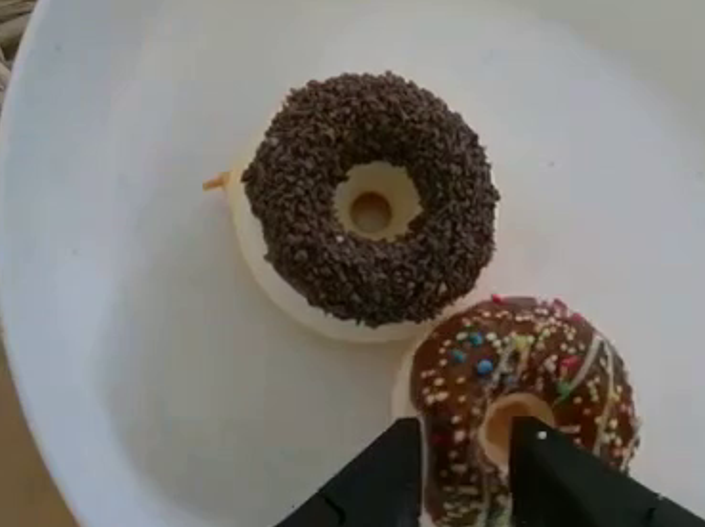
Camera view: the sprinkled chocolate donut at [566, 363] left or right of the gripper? Right.
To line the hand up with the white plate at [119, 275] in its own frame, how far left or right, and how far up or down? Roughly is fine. 6 cm to the left; 3 cm up.
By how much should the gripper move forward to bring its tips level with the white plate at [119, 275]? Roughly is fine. ~1 cm.
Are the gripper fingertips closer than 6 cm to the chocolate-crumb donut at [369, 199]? Yes.
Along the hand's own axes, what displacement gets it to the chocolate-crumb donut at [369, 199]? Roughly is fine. 1 cm to the left; 4 cm up; 2 cm forward.
